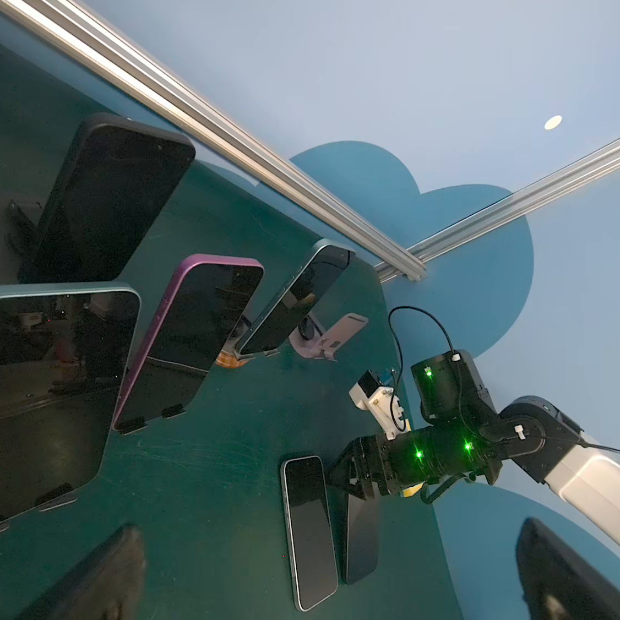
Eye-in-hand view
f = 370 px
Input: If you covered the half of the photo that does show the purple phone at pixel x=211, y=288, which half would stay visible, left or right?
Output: right
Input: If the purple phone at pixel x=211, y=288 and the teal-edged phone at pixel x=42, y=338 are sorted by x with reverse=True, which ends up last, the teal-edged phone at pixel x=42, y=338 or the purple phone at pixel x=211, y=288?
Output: the teal-edged phone
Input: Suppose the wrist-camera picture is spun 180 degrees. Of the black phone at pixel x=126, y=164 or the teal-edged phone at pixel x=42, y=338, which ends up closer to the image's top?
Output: the teal-edged phone
